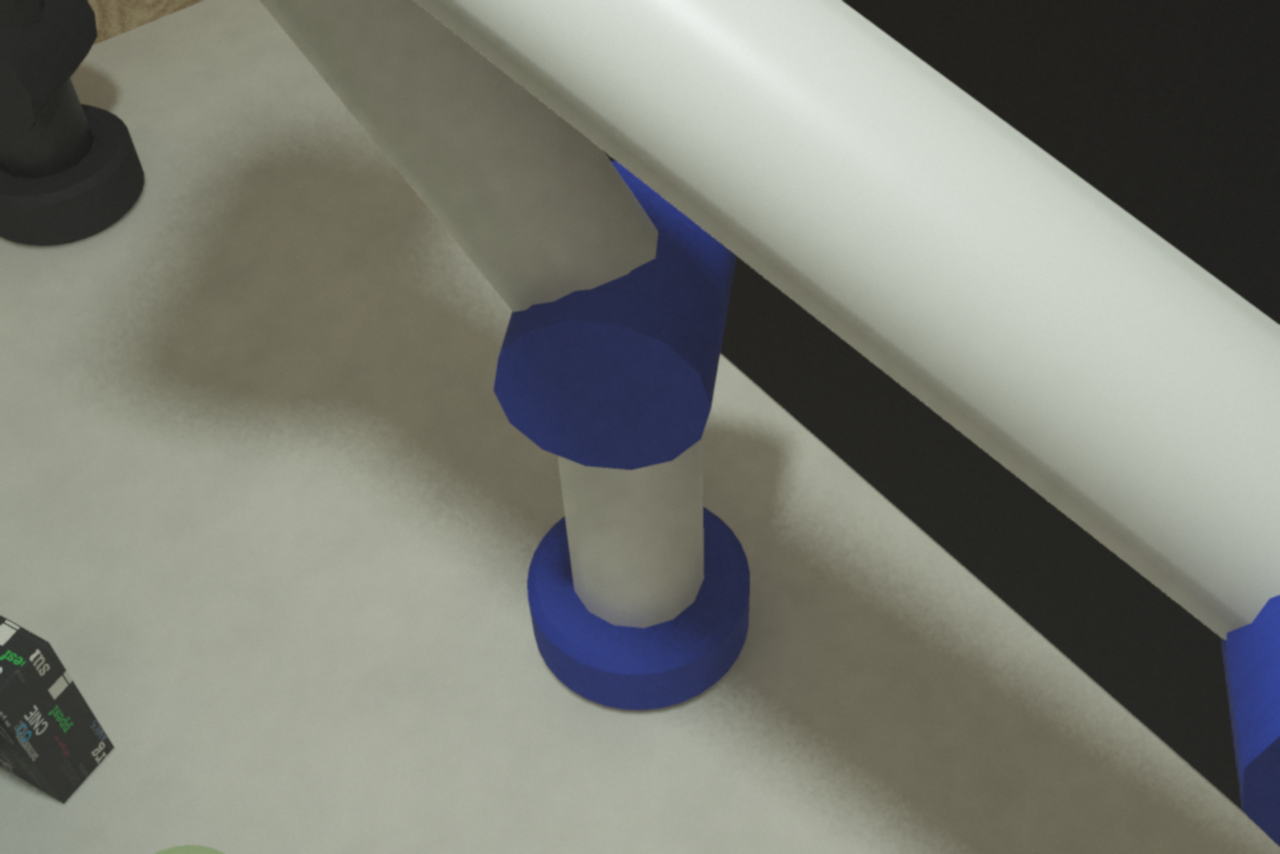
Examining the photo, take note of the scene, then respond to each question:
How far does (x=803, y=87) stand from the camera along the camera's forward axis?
277 mm

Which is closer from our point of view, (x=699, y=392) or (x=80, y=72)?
(x=699, y=392)

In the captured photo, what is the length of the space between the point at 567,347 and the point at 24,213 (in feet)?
1.505

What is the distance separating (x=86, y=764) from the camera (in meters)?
0.581

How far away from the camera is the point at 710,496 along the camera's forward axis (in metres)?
0.668

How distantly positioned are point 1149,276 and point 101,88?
0.778 metres

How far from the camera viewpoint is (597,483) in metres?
0.517

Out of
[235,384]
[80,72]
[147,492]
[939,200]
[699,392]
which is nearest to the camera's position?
[939,200]

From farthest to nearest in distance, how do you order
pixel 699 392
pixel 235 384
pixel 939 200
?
pixel 235 384
pixel 699 392
pixel 939 200

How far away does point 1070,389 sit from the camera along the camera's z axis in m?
0.267

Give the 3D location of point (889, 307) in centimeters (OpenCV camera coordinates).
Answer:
(4.7, -2.3, 27.8)

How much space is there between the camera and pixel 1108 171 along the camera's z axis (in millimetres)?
1735

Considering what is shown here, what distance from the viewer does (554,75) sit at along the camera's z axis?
29.5 centimetres

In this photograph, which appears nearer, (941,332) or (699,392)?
(941,332)

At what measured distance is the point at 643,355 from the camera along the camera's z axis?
446 millimetres

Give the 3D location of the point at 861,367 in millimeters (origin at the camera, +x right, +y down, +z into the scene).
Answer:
(233, -63, 1541)

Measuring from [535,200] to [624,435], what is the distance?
0.088m

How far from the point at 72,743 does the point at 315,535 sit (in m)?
0.140

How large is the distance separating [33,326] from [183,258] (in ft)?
0.277

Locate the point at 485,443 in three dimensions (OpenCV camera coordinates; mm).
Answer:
(-73, 8, 695)

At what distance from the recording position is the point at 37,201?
2.544 ft

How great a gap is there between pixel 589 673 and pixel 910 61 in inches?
13.61
